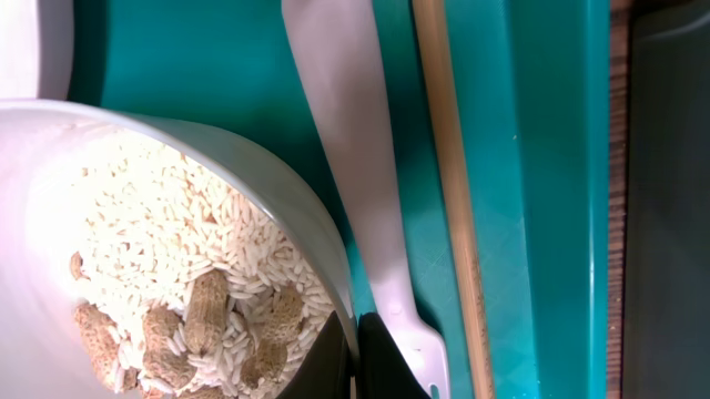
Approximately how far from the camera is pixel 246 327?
10.7 centimetres

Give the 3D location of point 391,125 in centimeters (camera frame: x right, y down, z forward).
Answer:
(0.9, -2.0, 9.6)

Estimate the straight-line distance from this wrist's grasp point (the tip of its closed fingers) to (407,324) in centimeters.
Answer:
2.9

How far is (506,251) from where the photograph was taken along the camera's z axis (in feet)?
0.361

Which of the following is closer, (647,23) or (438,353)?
(647,23)

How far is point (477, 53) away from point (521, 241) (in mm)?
56

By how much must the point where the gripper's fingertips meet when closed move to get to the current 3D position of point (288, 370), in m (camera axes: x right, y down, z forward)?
(-0.020, 0.018, 0.015)

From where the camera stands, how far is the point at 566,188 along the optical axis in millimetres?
93

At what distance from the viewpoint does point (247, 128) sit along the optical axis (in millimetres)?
106

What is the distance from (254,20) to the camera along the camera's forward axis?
9.5 centimetres

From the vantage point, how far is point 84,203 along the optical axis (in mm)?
105

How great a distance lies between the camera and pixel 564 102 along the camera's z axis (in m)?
0.085

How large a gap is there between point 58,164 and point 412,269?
0.107m

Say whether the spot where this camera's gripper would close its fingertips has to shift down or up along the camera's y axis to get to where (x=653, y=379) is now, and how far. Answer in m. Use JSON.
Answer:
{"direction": "down", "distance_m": 0.022}

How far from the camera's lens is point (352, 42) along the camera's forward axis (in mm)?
87

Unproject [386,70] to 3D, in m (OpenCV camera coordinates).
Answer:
(0.008, -0.034, 0.094)

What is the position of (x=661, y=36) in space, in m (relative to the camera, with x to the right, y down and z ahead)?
(0.068, -0.037, 0.080)

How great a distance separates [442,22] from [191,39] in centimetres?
6.7

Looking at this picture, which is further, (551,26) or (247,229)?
(247,229)

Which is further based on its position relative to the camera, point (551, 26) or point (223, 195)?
point (223, 195)

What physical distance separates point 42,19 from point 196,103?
0.038 m

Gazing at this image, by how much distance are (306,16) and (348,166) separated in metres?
0.039

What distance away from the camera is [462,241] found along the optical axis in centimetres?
10.8

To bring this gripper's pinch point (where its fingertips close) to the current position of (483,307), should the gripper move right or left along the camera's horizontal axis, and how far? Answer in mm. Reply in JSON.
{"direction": "right", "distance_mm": 42}

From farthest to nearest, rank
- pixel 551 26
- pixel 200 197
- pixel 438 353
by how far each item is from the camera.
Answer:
pixel 438 353, pixel 200 197, pixel 551 26

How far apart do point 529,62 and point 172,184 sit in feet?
0.324

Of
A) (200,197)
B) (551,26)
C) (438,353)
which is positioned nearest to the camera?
(551,26)
